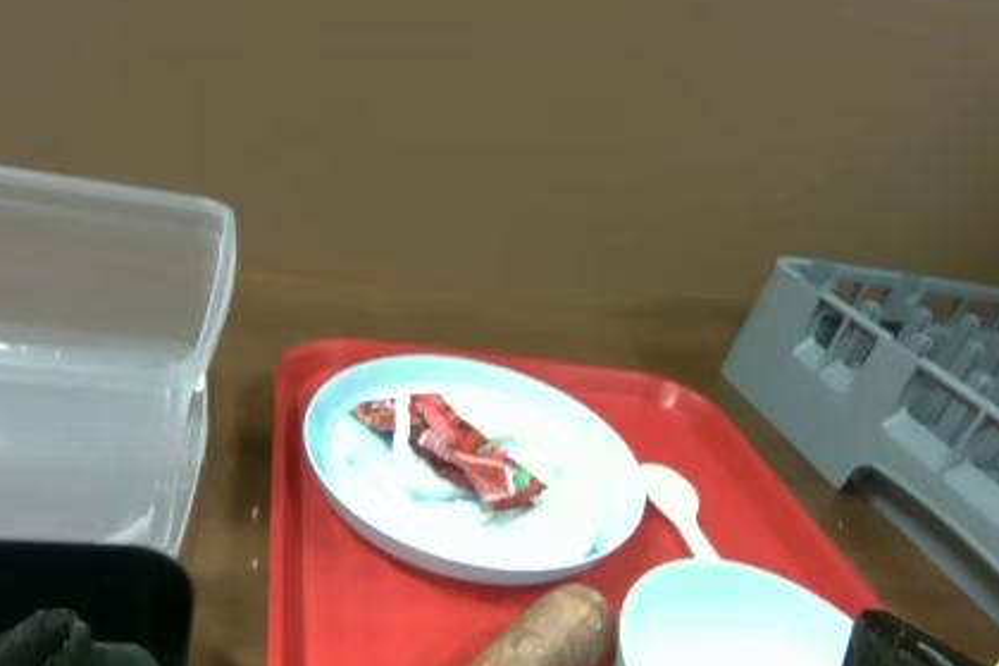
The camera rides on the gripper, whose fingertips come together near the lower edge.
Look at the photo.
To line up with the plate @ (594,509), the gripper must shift right.
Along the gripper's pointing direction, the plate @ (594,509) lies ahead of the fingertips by 11 in.
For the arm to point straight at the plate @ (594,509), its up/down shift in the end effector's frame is 7 in down.
